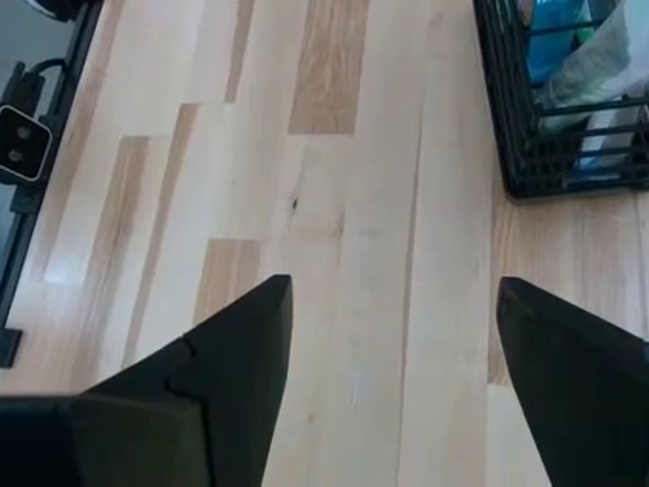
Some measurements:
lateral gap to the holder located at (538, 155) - right: 8.2 centimetres
